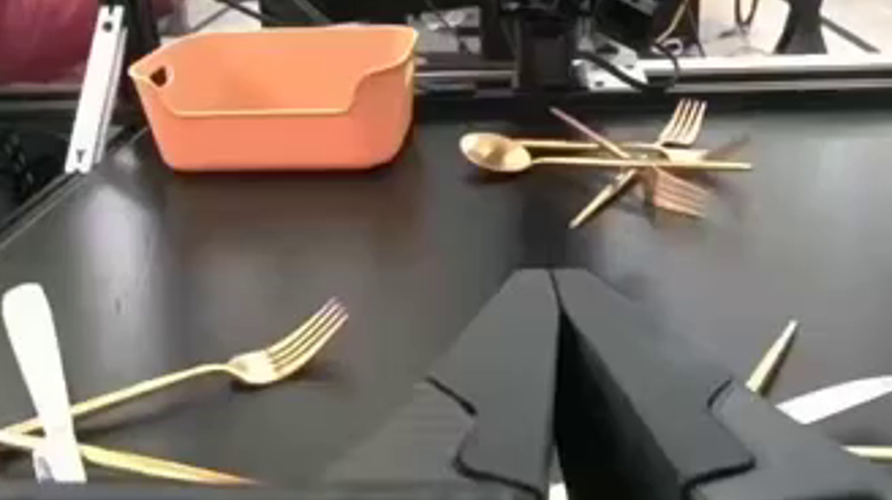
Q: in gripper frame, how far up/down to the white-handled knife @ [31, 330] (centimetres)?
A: The TCP, moving up or down in the gripper frame to center on the white-handled knife @ [31, 330], needs to go 16.8 cm down.
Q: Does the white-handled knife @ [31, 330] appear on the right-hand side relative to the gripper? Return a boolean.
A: False
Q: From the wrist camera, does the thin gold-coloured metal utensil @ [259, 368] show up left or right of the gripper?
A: I'd say left.
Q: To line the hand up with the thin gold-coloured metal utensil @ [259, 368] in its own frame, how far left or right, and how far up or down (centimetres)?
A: You'd move 11.2 cm to the left and 18.0 cm down.
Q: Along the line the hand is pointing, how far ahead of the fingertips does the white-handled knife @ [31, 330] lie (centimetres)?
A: 26.4 cm.
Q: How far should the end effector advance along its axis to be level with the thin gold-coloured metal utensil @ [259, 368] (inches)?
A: About 9.9 in.
